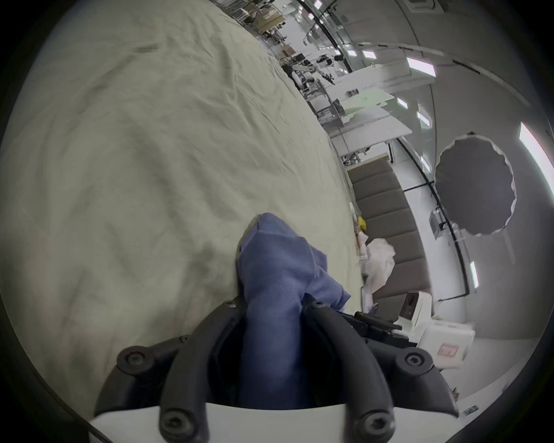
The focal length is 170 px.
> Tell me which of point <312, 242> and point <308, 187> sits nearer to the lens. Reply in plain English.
Weighing point <312, 242> against point <308, 187> for camera distance, the nearer is point <312, 242>.
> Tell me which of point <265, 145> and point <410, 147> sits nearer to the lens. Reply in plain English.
Weighing point <265, 145> against point <410, 147> for camera distance, the nearer is point <265, 145>.
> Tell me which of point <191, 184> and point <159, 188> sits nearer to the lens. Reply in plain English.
Weighing point <191, 184> against point <159, 188> for camera distance, the nearer is point <159, 188>.
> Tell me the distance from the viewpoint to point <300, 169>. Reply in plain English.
Point <300, 169> has a depth from the camera of 29.8 centimeters.
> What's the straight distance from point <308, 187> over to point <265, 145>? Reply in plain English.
The distance from point <308, 187> to point <265, 145> is 13.0 centimeters.
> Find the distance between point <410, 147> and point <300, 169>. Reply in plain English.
Straight-line distance, point <410, 147> to point <300, 169>: 937.7 centimeters.
